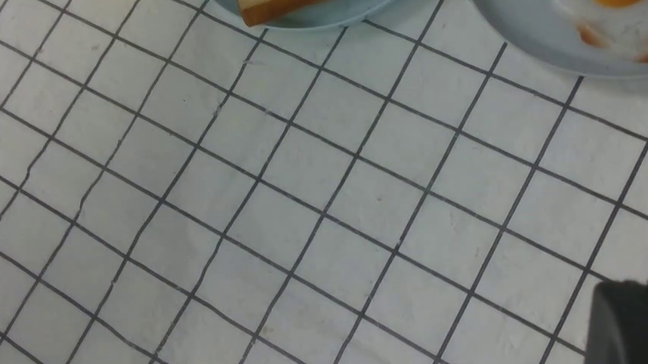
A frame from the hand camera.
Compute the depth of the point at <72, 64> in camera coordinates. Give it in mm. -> 482 mm or so.
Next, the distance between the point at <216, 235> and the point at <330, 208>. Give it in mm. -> About 73 mm.
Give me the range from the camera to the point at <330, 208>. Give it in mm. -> Its depth is about 406 mm.
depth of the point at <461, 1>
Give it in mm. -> Around 415 mm.
